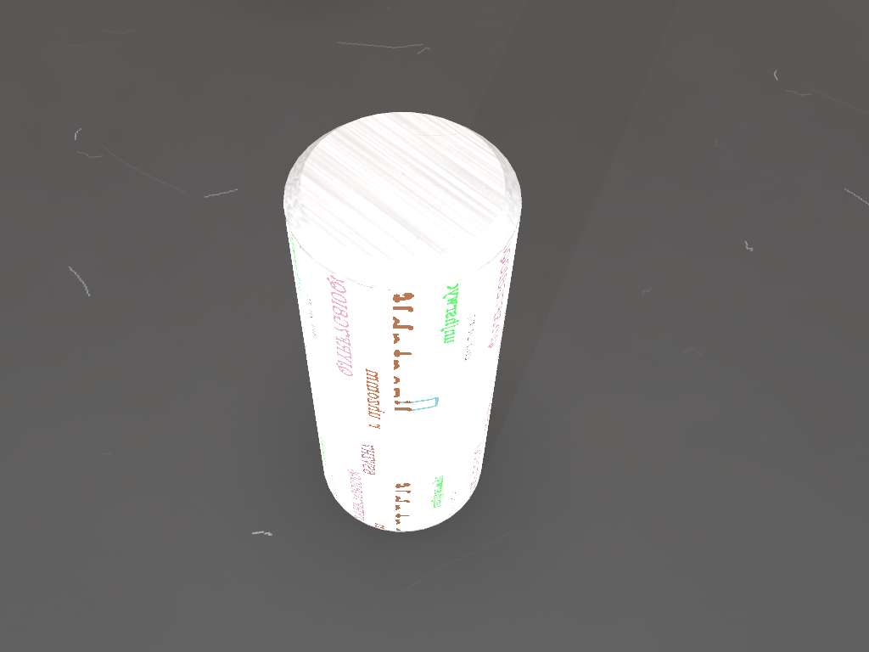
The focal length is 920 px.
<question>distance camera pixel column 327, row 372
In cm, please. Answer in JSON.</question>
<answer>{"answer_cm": 22.9}</answer>
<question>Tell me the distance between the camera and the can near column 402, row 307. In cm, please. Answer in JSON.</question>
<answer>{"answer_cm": 19.5}</answer>
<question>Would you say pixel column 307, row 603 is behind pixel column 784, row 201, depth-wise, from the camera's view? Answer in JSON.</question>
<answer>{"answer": false}</answer>
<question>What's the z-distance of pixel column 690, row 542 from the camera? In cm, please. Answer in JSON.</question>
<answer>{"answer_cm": 29.7}</answer>
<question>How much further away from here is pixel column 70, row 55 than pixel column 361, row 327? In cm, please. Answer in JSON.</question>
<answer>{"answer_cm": 22.5}</answer>
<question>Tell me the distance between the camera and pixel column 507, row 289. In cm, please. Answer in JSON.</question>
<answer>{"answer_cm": 21.8}</answer>
